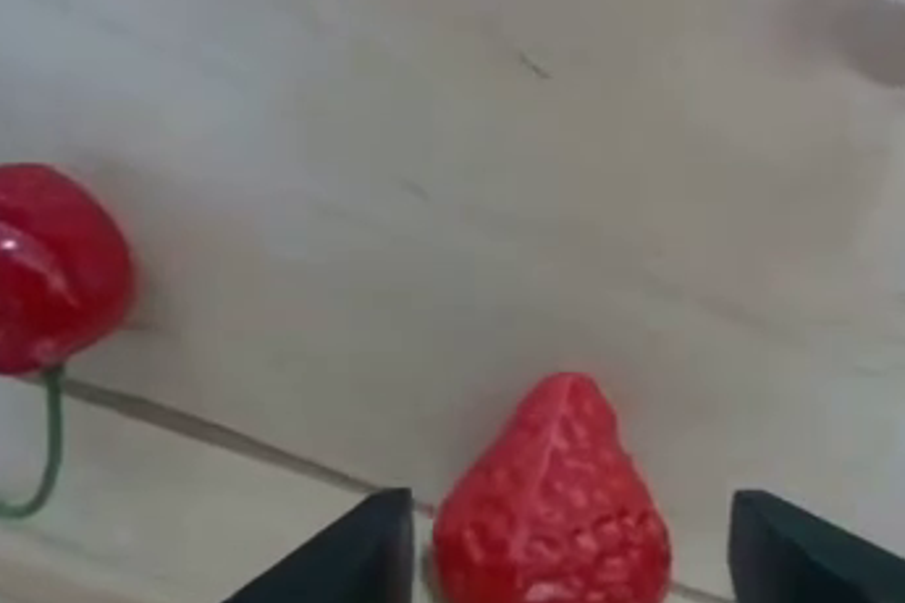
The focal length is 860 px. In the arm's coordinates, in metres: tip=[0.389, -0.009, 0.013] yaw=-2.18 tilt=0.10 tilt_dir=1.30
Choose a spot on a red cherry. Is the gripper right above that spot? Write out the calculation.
Red cherry: at (22, 266)
Going straight down, the gripper lands at: (595, 529)
Gap right in the image ≈ -0.068 m
Gap up in the image ≈ 0.034 m
Image right, in the arm's axes = (cos(yaw), sin(yaw)) = (cos(-2.18), sin(-2.18)) = (-0.572, -0.820)
Image up, in the arm's axes = (-sin(yaw), cos(yaw)) = (0.820, -0.572)
Move = gap right × image right + gap up × image up = -0.068 × (-0.572, -0.820) + 0.034 × (0.820, -0.572) = (0.067, 0.036) m
Goal = tip + move = (0.389, -0.009) + (0.067, 0.036) = (0.456, 0.027) m
Distance to move = √(0.067² + 0.036²) = 0.076 m
Lined up (within 0.02 m)? 0.076 ≥ 0.02, so no
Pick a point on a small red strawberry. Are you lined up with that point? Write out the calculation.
Small red strawberry: at (552, 554)
Going straight down, the gripper lands at: (595, 529)
Gap right in the image ≈ -0.005 m
Gap up in the image ≈ 0.002 m
Image right, in the arm's axes = (cos(yaw), sin(yaw)) = (cos(-2.18), sin(-2.18)) = (-0.572, -0.820)
Image up, in the arm's axes = (-sin(yaw), cos(yaw)) = (0.820, -0.572)
Move = gap right × image right + gap up × image up = -0.005 × (-0.572, -0.820) + 0.002 × (0.820, -0.572) = (0.004, 0.003) m
Goal = tip + move = (0.389, -0.009) + (0.004, 0.003) = (0.393, -0.006) m
Distance to move = √(0.004² + 0.003²) = 0.005 m
Lined up (within 0.02 m)? 0.005 < 0.02, so yes
